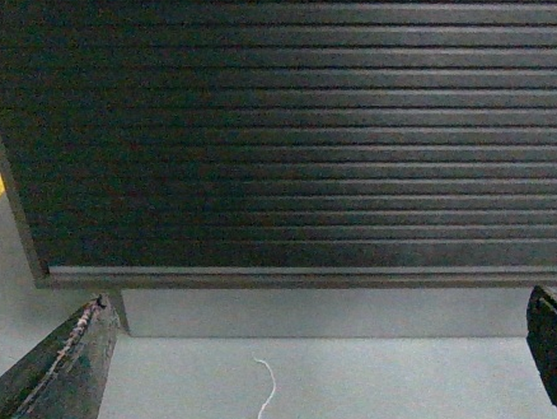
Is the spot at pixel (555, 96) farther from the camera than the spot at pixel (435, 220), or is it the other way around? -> spot at pixel (435, 220)
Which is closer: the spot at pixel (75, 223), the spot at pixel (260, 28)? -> spot at pixel (260, 28)
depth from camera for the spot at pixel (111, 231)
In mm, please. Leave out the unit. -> 641
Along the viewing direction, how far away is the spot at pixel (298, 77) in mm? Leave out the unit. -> 532
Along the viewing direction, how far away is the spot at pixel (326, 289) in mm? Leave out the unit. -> 749
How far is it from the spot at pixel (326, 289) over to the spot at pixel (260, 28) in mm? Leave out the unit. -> 394
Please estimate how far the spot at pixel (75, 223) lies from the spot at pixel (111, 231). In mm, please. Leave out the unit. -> 44
